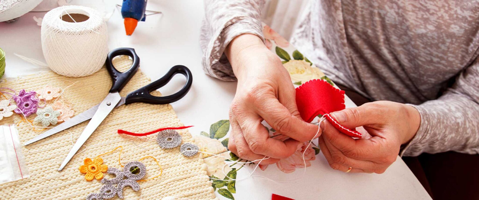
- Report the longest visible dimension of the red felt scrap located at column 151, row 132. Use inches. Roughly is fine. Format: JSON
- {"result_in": 3}
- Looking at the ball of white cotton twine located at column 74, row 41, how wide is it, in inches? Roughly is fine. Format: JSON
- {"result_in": 3}
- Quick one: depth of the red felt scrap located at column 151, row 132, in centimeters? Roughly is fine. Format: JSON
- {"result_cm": 50}
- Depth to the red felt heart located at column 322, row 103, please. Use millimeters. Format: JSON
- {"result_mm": 504}
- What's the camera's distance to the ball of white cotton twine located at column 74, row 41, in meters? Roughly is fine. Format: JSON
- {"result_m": 0.50}
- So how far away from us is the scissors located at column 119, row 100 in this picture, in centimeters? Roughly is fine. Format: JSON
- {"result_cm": 52}
